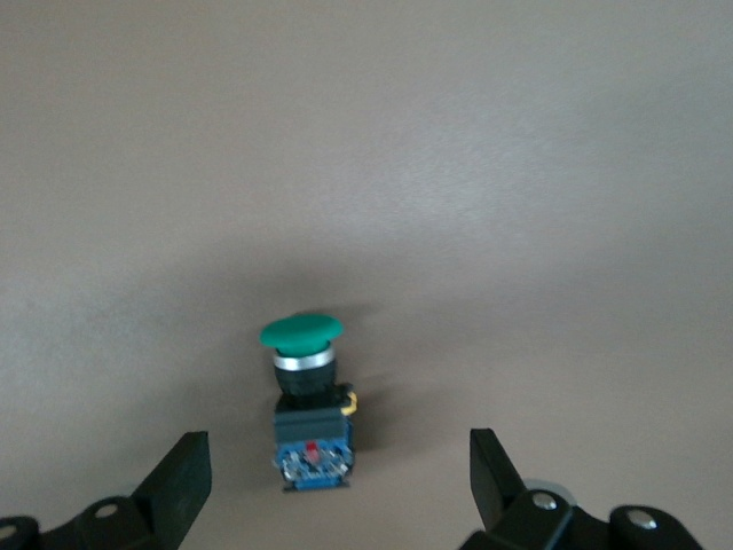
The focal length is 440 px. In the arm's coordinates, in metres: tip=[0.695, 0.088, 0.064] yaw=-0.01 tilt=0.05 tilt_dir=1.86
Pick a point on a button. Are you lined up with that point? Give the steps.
Button: pixel (307, 403)
Where the gripper would land: (346, 400)
Offset right in the picture ≈ -0.018 m
Offset up in the picture ≈ -0.001 m
Picture right, in the arm's axes = (cos(yaw), sin(yaw)) = (cos(-0.01), sin(-0.01)) = (1.000, -0.010)
Picture up, in the arm's axes = (-sin(yaw), cos(yaw)) = (0.010, 1.000)
Move = offset right · picture right + offset up · picture up = -0.018 · (1.000, -0.010) + (-0.001) · (0.010, 1.000) = (-0.018, -0.001) m
New position = tip + move = (0.695, 0.088) + (-0.018, -0.001) = (0.677, 0.087) m
Length of the move = √((-0.018)² + (-0.001)²) = 0.018 m
Lined up (within 0.02 m)? 0.018 < 0.02, so yes
